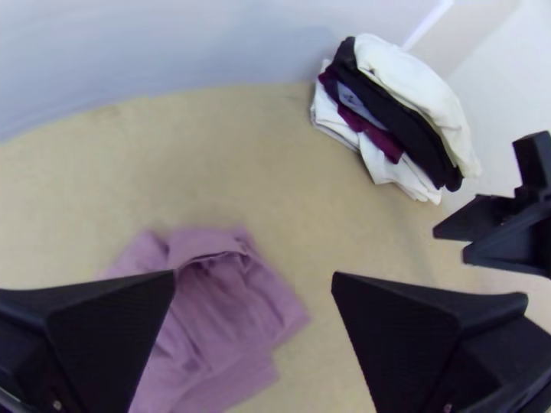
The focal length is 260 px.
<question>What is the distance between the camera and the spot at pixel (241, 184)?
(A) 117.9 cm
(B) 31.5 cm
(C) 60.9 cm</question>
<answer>B</answer>
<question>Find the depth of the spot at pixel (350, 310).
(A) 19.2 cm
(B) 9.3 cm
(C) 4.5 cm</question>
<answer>B</answer>
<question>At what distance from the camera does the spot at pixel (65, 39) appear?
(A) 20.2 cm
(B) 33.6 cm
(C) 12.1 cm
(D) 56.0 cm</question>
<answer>A</answer>
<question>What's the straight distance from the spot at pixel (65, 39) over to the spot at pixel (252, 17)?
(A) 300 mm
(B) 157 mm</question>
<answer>A</answer>
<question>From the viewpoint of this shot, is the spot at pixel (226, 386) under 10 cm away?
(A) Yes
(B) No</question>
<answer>B</answer>
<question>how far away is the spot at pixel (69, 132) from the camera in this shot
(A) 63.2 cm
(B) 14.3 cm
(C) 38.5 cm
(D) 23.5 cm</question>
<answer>D</answer>
